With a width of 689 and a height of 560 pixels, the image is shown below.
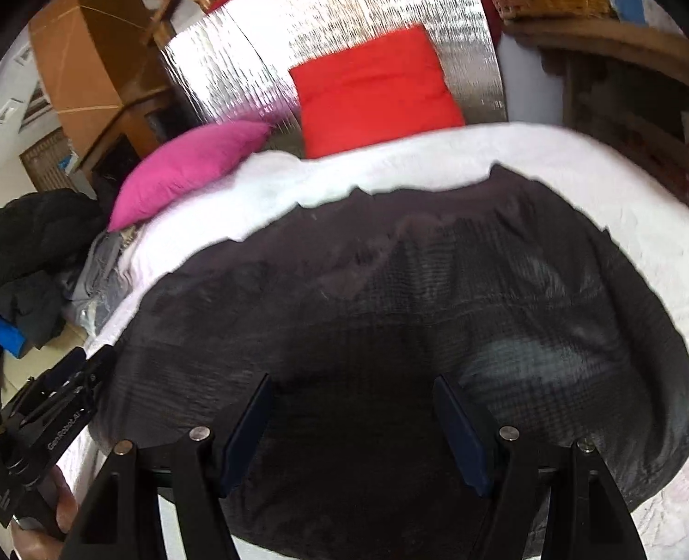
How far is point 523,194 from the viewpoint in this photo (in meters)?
0.18

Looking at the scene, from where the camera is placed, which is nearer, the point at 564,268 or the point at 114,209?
the point at 564,268

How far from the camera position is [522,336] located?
0.364 ft

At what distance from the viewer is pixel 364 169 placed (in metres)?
0.43

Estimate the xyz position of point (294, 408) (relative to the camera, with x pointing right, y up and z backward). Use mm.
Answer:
(-22, -55, -113)

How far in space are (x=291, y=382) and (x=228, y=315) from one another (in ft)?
0.30

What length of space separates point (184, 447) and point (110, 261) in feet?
2.48

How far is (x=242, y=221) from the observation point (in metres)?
0.49

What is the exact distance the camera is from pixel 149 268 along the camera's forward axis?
576 mm

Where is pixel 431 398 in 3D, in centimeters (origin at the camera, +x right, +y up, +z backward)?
(3.5, -4.8, -10.5)

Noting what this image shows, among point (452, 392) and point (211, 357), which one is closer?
point (452, 392)

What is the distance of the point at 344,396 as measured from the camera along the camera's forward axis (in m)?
0.11

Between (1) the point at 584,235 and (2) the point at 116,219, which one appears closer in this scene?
(1) the point at 584,235

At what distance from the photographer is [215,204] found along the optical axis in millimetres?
509

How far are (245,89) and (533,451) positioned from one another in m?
1.02

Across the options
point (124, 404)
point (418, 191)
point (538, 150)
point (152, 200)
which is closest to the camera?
point (124, 404)

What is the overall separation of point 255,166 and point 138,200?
11.26 inches

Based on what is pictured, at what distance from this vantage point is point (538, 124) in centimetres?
66.4

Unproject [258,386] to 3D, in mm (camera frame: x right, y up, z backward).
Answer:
(-32, -39, -96)

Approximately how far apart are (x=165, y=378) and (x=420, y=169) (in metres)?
0.38

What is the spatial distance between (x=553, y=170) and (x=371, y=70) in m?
0.53

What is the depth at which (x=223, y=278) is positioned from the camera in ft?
0.73

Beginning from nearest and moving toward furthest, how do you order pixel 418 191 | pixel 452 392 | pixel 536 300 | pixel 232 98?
pixel 452 392
pixel 536 300
pixel 418 191
pixel 232 98
